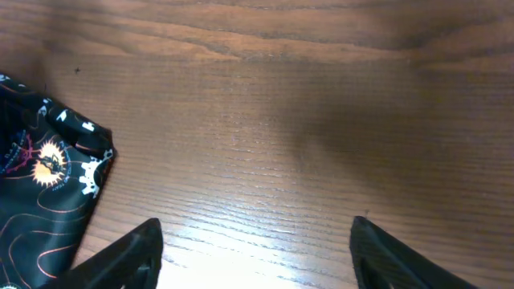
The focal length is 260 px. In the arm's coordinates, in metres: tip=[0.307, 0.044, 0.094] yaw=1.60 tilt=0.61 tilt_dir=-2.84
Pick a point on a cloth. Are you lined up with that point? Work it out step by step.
Cloth: at (58, 153)
Going straight down, the gripper lands at: (280, 210)
Gap right in the picture ≈ -0.191 m
Gap up in the picture ≈ 0.045 m
Picture right, in the arm's axes = (cos(yaw), sin(yaw)) = (cos(1.60), sin(1.60)) = (-0.029, 1.000)
Picture up, in the arm's axes = (-sin(yaw), cos(yaw)) = (-1.000, -0.029)
Move = gap right * picture right + gap up * picture up = -0.191 * (-0.029, 1.000) + 0.045 * (-1.000, -0.029) = (-0.039, -0.192) m
Target = tip + move = (0.307, 0.044) + (-0.039, -0.192) = (0.268, -0.148) m
Length of the move = sqrt((-0.039)^2 + (-0.192)^2) = 0.196 m
Lined up (within 0.02 m)? 0.196 >= 0.02, so no
